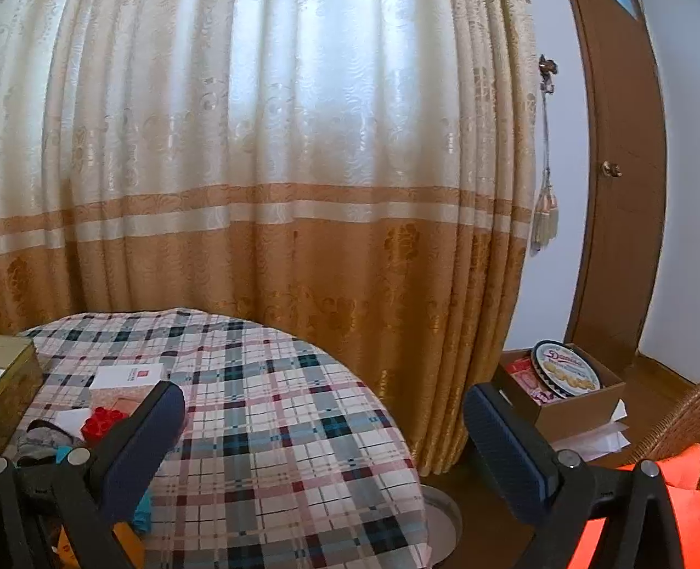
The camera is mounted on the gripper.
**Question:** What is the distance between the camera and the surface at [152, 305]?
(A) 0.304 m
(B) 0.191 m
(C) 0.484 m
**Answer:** (C) 0.484 m

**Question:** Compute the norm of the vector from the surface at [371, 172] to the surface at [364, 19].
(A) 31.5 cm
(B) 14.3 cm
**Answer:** (A) 31.5 cm

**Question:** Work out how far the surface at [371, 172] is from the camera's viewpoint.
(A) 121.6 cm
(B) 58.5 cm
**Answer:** (B) 58.5 cm

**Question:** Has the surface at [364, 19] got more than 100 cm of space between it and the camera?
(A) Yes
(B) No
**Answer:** (B) No

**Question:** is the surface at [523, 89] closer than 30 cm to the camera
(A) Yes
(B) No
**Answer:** (B) No

